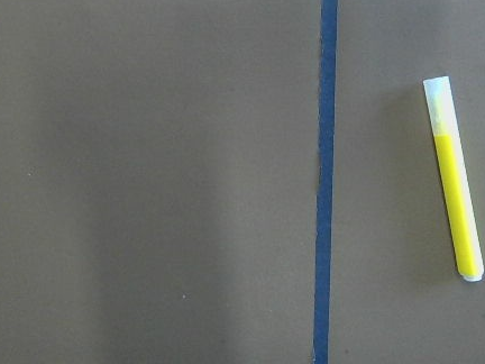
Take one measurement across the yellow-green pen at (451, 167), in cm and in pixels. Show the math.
Physical size ≈ 13.3 cm
Endpoints: (435, 77), (473, 281)
Size in pixels = √((473 − 435)² + (281 − 77)²) = 208 px
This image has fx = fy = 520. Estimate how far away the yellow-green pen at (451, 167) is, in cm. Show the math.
Distance from the camera = focal length × physical size ÷ size in pixels = 520 × 13.3 ÷ 208 = 33.2 cm
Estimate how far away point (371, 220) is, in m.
0.34
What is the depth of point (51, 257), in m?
0.35
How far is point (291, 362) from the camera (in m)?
0.35
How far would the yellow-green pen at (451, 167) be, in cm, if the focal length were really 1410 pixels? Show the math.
Distance from the camera = focal length × physical size ÷ size in pixels = 1410 × 13.3 ÷ 208 = 90.2 cm
